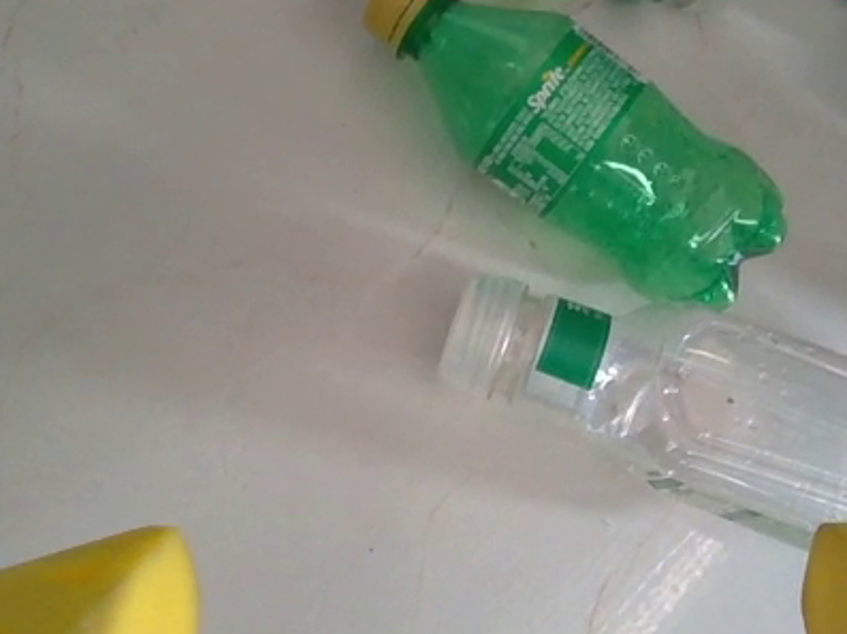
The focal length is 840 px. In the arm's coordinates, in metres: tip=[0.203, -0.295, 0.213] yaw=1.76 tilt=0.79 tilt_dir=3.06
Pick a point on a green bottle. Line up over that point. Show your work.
Green bottle: pixel (602, 152)
Spot straight below the gripper: (349, 537)
Error right in the image ≈ 0.071 m
Error up in the image ≈ 0.117 m
Image right, in the arm's axes = (cos(yaw), sin(yaw)) = (cos(1.76), sin(1.76)) = (-0.188, 0.982)
Image up, in the arm's axes = (-sin(yaw), cos(yaw)) = (-0.982, -0.188)
Move = error right × image right + error up × image up = 0.071 × (-0.188, 0.982) + 0.117 × (-0.982, -0.188) = (-0.128, 0.048) m
Goal = tip + move = (0.203, -0.295) + (-0.128, 0.048) = (0.075, -0.247) m
Length of the move = √((-0.128)² + 0.048²) = 0.137 m
Lined up before moving (within 0.02 m)? 0.137 ≥ 0.02, so no
